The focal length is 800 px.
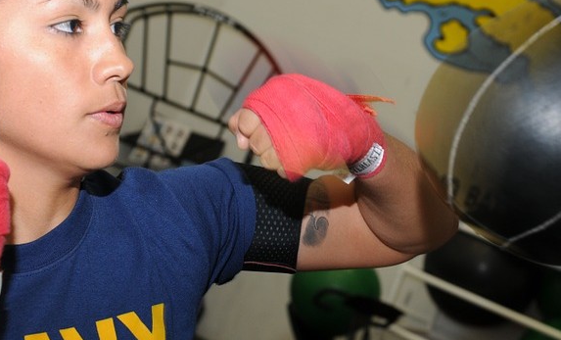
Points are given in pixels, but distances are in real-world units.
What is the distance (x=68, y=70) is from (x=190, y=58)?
3.00m

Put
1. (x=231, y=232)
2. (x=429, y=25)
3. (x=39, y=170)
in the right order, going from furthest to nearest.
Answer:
(x=429, y=25)
(x=231, y=232)
(x=39, y=170)

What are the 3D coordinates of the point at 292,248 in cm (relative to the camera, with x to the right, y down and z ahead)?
(2, 12, 123)

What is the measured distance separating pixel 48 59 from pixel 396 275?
2.61 m

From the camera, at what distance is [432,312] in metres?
3.30

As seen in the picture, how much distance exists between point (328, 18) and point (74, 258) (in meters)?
2.86

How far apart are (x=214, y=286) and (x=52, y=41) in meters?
2.94

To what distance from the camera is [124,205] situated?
43.5 inches

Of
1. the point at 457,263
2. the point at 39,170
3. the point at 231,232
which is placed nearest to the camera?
the point at 39,170

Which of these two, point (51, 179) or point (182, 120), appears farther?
point (182, 120)

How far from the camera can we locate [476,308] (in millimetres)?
2950

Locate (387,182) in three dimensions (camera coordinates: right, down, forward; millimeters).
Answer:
(151, 18, 1142)

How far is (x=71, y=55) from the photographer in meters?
0.96

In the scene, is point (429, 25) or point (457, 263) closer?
point (457, 263)

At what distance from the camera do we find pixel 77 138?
959 mm

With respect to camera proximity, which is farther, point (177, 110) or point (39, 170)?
point (177, 110)

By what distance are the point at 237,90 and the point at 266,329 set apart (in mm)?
1123

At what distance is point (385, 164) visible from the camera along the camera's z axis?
1130 millimetres

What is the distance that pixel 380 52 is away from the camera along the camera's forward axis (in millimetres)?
3529

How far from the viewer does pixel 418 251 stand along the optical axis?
1259 mm

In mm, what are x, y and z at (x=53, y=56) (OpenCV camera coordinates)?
(-270, -135, 948)

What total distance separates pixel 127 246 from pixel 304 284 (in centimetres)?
195

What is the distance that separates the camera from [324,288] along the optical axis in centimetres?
291
